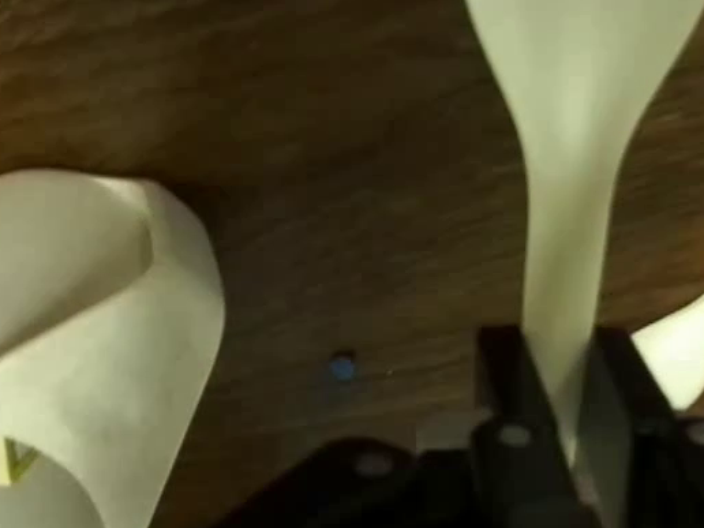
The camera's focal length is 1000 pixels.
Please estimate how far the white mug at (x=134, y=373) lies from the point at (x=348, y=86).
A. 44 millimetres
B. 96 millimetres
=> B. 96 millimetres
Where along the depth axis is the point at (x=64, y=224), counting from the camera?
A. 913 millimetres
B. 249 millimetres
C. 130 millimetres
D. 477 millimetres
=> B. 249 millimetres
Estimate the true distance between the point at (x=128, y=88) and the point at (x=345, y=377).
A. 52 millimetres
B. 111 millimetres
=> B. 111 millimetres
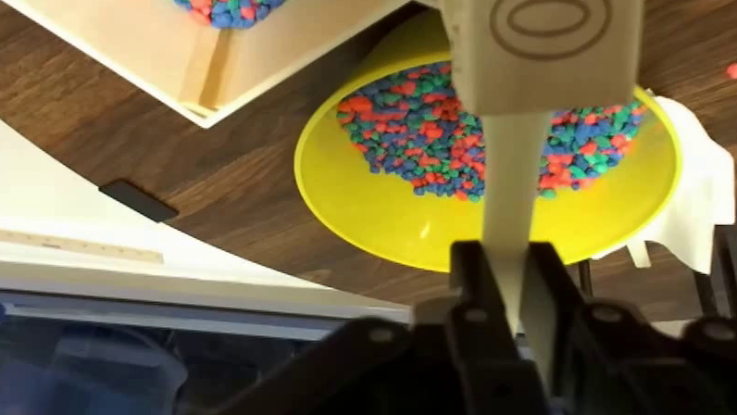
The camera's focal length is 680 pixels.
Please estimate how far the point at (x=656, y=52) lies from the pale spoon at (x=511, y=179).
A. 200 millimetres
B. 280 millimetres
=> A. 200 millimetres
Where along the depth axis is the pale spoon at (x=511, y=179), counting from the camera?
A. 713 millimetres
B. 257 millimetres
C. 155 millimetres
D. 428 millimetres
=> C. 155 millimetres
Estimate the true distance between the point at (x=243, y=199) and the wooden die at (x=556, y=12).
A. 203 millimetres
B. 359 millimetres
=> B. 359 millimetres
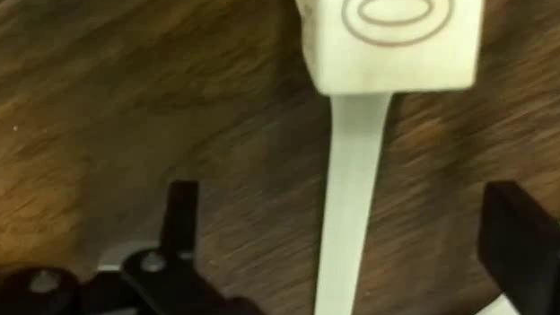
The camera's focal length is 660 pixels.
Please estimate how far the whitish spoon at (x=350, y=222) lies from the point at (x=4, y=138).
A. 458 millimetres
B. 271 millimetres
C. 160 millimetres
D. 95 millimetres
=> D. 95 millimetres
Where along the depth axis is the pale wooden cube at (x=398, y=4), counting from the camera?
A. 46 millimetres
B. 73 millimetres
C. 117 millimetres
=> C. 117 millimetres
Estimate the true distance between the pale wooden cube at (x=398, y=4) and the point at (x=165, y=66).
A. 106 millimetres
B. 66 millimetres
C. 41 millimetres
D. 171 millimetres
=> B. 66 millimetres
